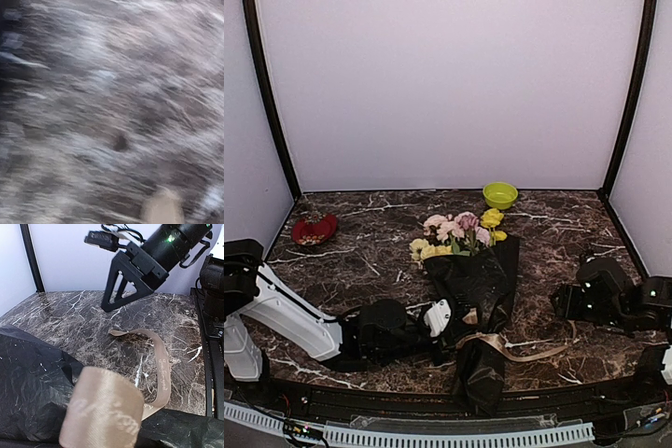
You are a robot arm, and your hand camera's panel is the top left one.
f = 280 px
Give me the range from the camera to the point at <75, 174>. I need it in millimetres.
194 millimetres.
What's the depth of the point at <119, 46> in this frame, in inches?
8.9 inches.
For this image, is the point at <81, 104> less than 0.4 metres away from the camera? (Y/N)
Y.
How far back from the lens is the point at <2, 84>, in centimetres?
22.7 centimetres.
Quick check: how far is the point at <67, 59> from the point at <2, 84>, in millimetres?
62 millimetres.
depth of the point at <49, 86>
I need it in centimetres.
22.1 centimetres.
